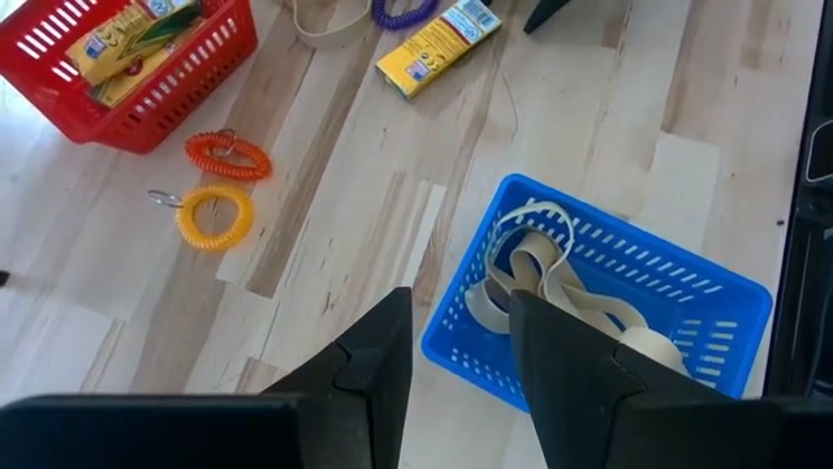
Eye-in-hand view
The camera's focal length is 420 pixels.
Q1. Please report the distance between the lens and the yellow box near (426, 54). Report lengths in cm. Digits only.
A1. 30.7

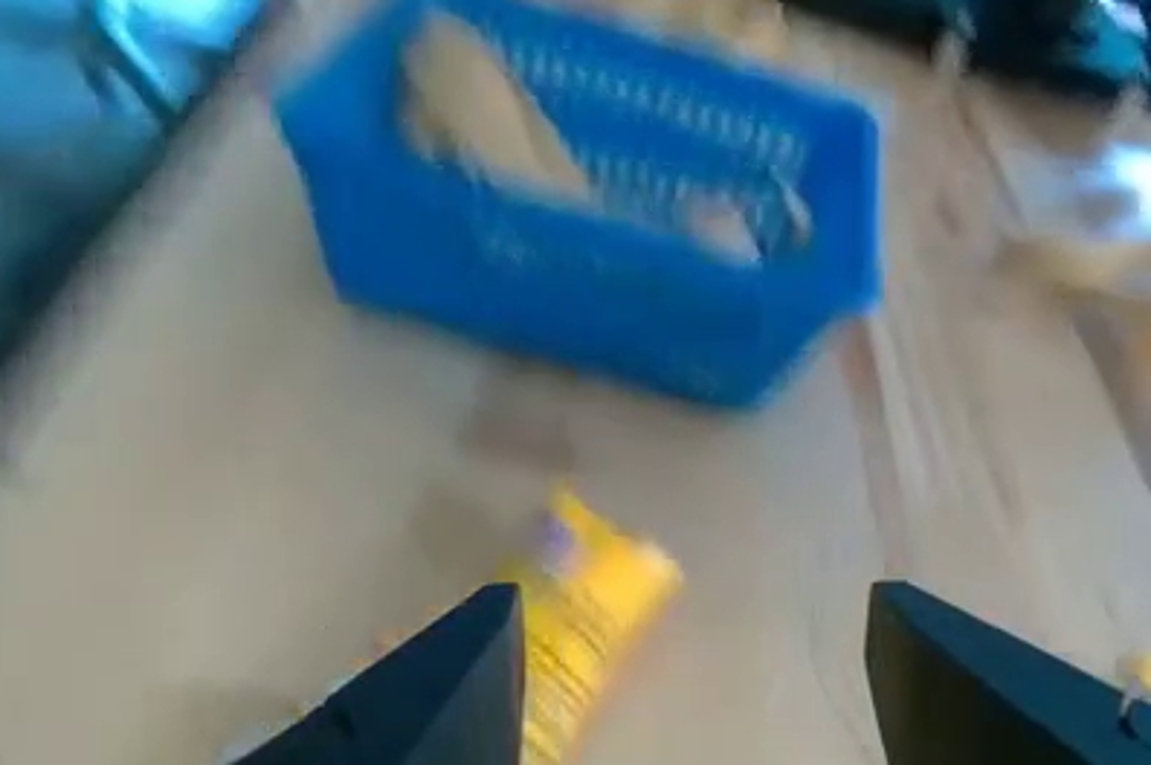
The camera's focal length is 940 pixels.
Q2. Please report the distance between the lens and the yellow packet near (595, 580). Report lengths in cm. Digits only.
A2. 19.4

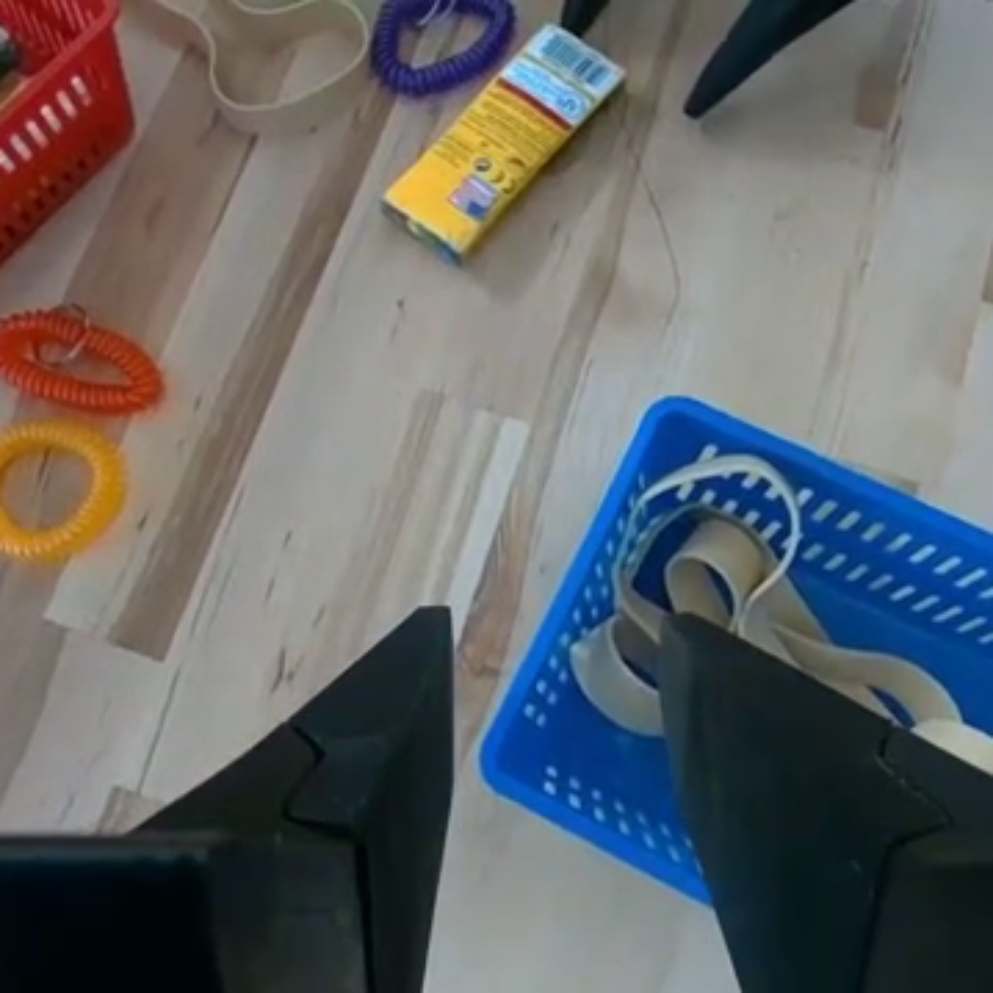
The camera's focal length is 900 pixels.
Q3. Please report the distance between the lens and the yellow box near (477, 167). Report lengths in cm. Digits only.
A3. 31.0

